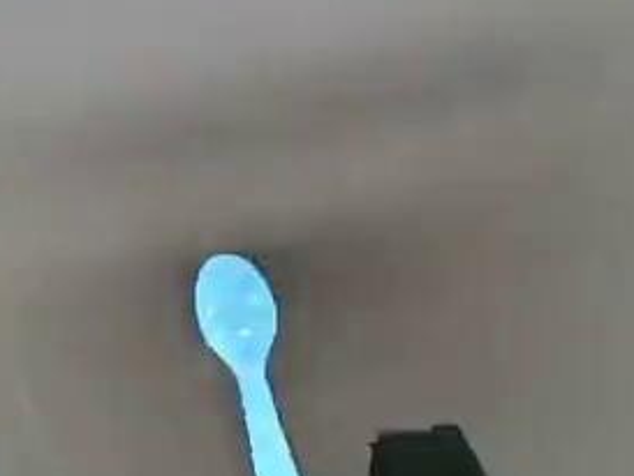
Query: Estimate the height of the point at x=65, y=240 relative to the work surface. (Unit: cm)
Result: ~0.0 cm
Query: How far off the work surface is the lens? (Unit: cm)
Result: ~35.8 cm
